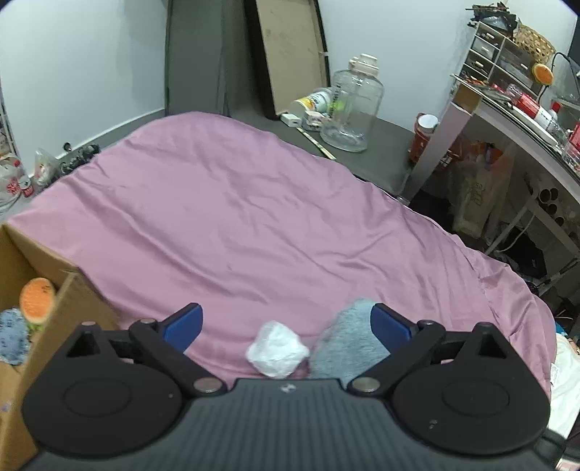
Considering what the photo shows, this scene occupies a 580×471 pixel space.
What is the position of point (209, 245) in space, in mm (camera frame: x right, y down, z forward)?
(-88, 5, 297)

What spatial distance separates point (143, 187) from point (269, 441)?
0.38 meters

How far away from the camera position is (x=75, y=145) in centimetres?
96.4

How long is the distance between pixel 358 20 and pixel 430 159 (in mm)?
557

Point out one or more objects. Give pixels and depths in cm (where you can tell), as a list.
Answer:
- cardboard box [69,300]: 13.9 cm
- clear plastic jug [351,108]
- cluttered desk [525,119]
- sheet [235,216]: 33.0 cm
- orange soft toy [35,300]

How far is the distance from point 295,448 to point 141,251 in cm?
28.8

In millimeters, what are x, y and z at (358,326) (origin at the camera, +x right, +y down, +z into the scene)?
(52, 62, 185)

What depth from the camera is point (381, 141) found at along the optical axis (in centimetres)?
64.2

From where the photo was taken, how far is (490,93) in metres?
0.28

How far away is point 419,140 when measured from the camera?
0.53 meters

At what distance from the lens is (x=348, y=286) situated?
0.29m

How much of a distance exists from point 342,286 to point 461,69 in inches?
24.00

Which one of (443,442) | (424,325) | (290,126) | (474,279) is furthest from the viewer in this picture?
(290,126)

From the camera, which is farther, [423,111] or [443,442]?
[423,111]

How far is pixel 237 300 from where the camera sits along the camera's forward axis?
10.19 inches

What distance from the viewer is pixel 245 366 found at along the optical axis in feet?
0.70

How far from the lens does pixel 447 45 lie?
52.2 cm

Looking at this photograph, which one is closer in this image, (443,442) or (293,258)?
(443,442)
